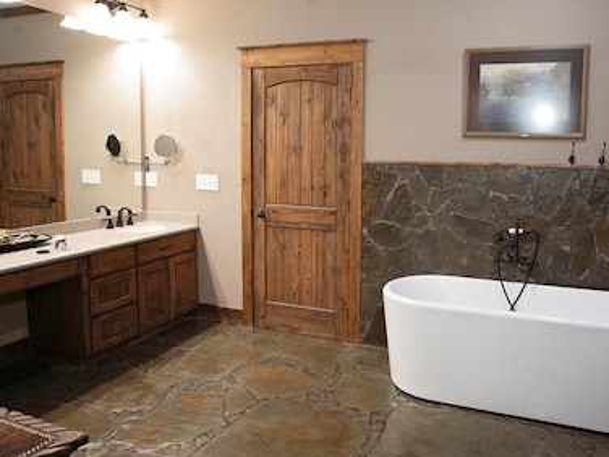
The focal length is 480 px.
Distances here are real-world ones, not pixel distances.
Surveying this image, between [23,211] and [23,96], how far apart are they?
807 millimetres

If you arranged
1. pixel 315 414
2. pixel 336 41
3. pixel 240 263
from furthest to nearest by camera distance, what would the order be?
pixel 240 263
pixel 336 41
pixel 315 414

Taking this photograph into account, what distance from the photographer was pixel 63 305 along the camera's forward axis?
3.56 metres

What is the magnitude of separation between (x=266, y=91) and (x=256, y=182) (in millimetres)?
755

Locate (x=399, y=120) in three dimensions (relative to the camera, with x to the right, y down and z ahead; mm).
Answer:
(718, -813, 3502)

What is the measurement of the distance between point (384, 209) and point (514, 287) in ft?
3.55

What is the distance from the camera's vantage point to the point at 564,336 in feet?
8.28

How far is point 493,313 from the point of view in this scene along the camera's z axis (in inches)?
106

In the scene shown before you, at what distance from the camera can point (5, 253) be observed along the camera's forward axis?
334cm

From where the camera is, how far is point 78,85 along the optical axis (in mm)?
3930

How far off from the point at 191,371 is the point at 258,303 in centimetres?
91

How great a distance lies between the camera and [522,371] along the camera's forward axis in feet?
8.81

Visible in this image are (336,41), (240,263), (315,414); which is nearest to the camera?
(315,414)

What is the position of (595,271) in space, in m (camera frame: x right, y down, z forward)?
(1.96, 0.29, 3.06)

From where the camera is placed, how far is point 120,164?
4.31m

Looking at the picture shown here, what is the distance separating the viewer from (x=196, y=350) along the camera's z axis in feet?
12.6

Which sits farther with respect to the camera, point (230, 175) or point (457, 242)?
point (230, 175)

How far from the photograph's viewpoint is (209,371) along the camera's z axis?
3.50 m

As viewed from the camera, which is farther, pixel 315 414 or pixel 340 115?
pixel 340 115

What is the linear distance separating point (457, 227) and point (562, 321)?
1060mm

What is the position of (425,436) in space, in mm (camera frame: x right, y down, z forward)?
(666, 1122, 2653)

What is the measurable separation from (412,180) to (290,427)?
72.1 inches
